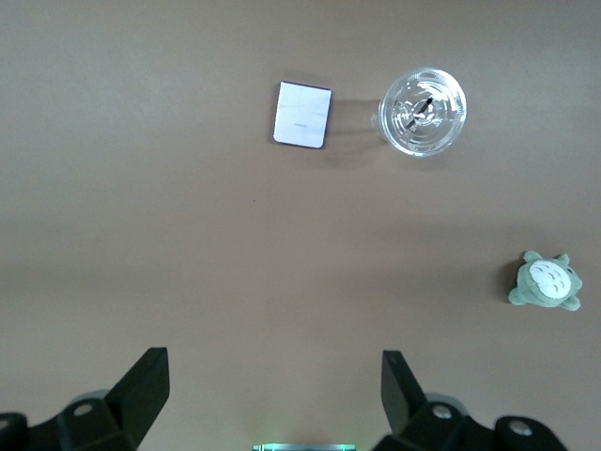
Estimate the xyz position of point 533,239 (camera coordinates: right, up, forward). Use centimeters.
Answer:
(38.7, -2.0, 60.4)

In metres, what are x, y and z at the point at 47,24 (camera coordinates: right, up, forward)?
(-0.356, 0.282, 0.503)

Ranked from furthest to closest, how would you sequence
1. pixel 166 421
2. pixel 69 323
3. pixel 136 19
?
pixel 166 421 → pixel 69 323 → pixel 136 19

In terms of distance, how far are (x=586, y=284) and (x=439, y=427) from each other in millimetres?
700

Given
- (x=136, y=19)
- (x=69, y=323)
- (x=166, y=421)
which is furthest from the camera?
(x=166, y=421)

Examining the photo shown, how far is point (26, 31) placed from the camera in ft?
1.653

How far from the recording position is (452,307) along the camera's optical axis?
627 millimetres

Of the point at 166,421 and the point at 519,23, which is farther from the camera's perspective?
the point at 166,421

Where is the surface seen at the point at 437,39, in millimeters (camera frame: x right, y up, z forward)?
(196, 274, 528)

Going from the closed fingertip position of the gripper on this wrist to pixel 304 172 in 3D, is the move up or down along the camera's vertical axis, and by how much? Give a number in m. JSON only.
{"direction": "up", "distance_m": 0.144}

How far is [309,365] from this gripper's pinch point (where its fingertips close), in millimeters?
513

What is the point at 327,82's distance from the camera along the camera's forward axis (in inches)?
21.10

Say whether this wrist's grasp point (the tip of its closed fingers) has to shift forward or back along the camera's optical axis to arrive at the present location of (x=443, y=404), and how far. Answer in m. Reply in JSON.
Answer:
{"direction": "back", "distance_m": 0.057}

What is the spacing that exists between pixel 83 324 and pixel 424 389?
0.613 meters

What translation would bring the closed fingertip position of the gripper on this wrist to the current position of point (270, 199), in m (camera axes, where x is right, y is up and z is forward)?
(-0.039, 0.103, 0.408)

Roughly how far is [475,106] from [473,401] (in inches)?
20.77

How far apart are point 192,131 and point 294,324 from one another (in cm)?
35.4

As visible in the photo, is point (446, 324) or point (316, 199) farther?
point (446, 324)

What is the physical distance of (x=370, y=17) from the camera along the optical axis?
518 millimetres

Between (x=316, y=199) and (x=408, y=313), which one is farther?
(x=408, y=313)

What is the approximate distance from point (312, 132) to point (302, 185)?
81 millimetres

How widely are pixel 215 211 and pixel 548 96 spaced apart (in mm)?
544

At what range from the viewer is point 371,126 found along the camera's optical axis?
55.3 centimetres

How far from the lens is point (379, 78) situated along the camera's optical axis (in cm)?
53.7

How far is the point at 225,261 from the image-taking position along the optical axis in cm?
59.2

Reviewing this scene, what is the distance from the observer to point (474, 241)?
60.0cm

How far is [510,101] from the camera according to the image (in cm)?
55.0
